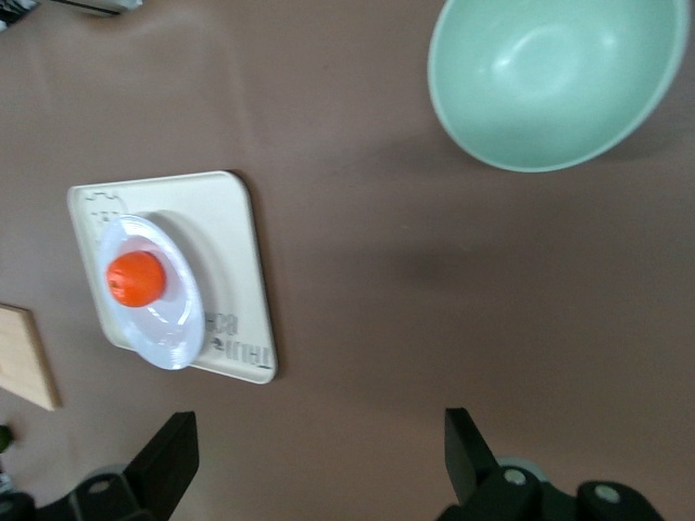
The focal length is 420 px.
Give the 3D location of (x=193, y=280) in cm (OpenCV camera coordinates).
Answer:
(-20.6, 2.4, 55.3)

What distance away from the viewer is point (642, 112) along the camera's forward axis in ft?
0.756

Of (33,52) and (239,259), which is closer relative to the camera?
(239,259)

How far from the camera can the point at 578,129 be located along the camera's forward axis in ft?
0.892

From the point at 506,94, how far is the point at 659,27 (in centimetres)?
9.0

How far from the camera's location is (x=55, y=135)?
2.113ft

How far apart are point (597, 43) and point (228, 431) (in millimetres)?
626

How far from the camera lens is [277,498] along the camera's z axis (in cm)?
60.3

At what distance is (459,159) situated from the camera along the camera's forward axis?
0.339 m

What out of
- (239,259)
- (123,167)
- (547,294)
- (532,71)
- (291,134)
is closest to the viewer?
(532,71)

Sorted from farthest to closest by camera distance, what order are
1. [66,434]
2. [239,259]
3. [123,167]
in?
1. [66,434]
2. [123,167]
3. [239,259]

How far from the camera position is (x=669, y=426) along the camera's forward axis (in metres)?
0.311

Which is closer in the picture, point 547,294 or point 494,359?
point 547,294

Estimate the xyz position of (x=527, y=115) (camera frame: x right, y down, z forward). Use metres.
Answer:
(0.124, -0.103, 0.294)

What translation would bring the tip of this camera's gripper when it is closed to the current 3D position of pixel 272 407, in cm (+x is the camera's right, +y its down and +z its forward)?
(-9.2, 13.2, 38.7)

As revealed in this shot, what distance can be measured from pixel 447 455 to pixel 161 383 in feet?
2.140

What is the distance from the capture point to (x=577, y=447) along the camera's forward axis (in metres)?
0.352

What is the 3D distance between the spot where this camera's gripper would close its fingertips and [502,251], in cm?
23.3

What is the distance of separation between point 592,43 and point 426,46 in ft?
0.388

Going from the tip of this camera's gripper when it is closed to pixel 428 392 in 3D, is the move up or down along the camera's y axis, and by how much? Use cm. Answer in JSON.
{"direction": "down", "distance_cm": 6.9}

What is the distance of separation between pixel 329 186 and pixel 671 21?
274 mm

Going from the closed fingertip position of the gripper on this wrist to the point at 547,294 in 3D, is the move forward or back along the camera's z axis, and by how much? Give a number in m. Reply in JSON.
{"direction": "forward", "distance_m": 0.168}

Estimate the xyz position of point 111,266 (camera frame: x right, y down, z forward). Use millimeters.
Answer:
(-314, 6, 549)

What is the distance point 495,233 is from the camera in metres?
0.340

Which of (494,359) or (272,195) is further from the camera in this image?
(272,195)

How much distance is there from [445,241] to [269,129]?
0.698 ft

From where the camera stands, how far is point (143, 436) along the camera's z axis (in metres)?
0.770
